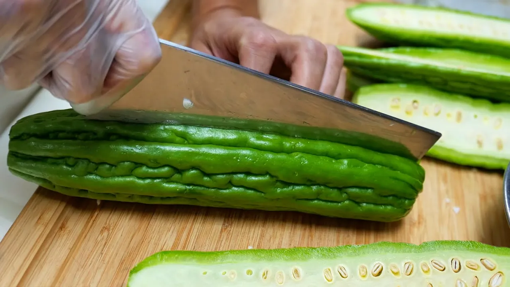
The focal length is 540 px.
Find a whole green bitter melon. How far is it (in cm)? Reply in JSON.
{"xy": [209, 168], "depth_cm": 30.1}
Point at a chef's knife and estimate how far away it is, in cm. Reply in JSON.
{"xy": [253, 101], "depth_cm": 30.5}
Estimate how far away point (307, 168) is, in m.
0.31
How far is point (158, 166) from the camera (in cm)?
30.1
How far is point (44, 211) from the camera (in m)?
0.32
